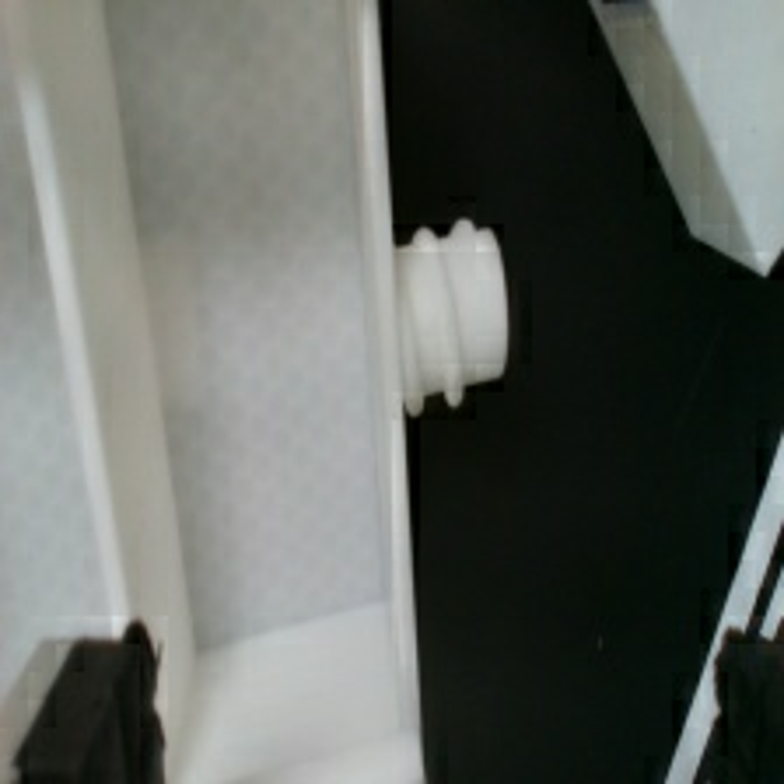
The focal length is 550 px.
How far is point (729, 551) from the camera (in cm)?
19.2
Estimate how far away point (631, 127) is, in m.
0.161
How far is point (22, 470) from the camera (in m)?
0.151
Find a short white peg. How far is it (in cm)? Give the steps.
Pixel: (449, 323)
Edge pixels: (400, 316), (505, 316)
Apparent size = 505 − 400 = 105 px
Real size ≈ 2.4 cm
Distance from the camera = focal length × real size / apparent size = 550 × 2.4 / 105 = 12.6 cm
